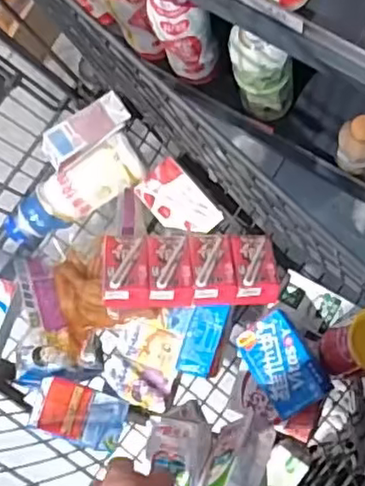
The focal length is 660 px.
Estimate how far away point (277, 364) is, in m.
0.719
